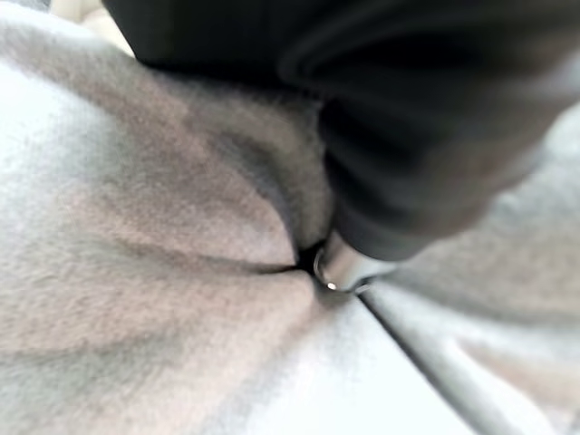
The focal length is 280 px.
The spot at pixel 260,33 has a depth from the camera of 5.8 centimetres.
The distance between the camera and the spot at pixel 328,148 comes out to 6.7 centimetres.
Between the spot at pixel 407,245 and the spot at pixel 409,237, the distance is 0.5 centimetres.
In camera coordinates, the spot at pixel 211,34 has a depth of 6.9 centimetres.
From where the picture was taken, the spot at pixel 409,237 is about 7.9 centimetres away.
